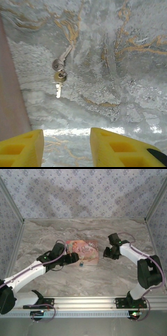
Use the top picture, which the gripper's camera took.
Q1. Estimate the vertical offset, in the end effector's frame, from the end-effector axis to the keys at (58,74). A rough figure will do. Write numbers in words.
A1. two centimetres up

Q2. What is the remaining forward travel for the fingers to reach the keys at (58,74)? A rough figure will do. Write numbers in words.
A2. seven centimetres

